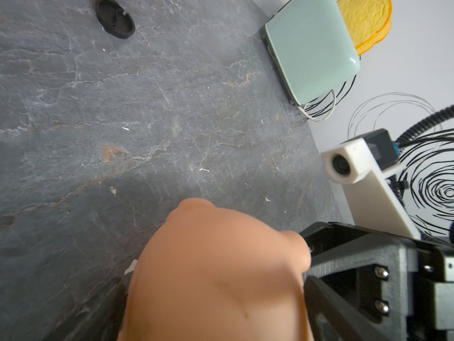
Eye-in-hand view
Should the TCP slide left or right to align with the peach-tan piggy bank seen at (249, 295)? Right.
